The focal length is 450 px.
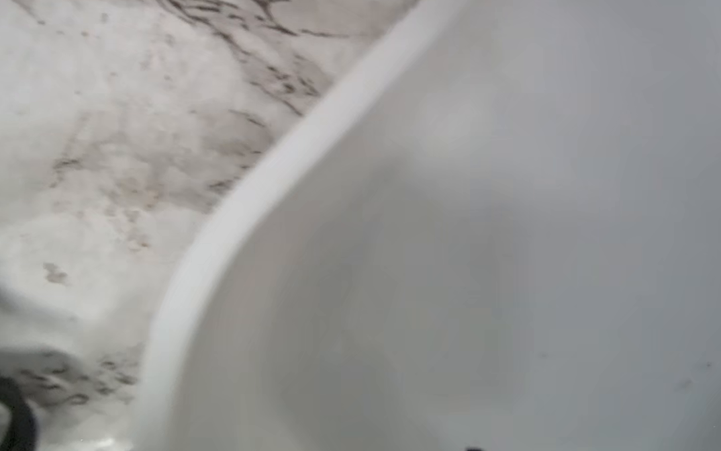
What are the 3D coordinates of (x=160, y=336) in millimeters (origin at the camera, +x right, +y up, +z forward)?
(-53, -27, 113)

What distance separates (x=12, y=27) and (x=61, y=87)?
20 millimetres

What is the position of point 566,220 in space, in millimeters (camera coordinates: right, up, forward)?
(57, 1, 136)

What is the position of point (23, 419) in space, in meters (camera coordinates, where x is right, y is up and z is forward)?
(-0.082, -0.044, 0.099)

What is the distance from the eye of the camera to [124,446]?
11.2cm

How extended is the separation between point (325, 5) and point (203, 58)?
37 millimetres

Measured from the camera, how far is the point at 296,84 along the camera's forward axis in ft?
0.407

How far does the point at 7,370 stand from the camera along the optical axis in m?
0.106

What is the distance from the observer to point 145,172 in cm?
11.5

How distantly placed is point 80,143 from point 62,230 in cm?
2.2

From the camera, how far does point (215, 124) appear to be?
119 millimetres

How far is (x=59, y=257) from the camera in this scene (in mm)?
110

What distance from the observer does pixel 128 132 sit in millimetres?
115

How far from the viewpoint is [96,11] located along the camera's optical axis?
11.4 cm

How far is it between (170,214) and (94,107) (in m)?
0.034

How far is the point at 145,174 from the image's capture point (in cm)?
11.5
